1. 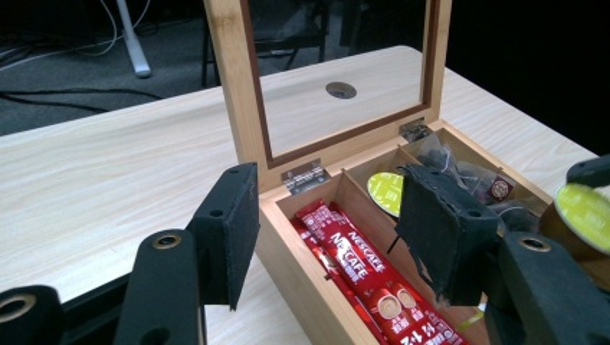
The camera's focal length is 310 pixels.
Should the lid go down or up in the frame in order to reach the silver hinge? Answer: down
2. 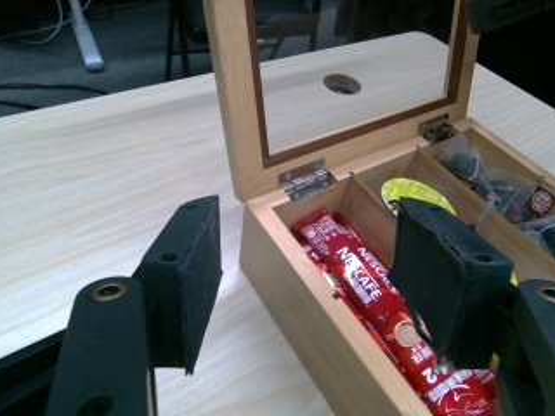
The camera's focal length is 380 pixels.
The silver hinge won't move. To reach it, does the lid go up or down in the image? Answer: down
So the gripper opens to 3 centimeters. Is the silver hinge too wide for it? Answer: no
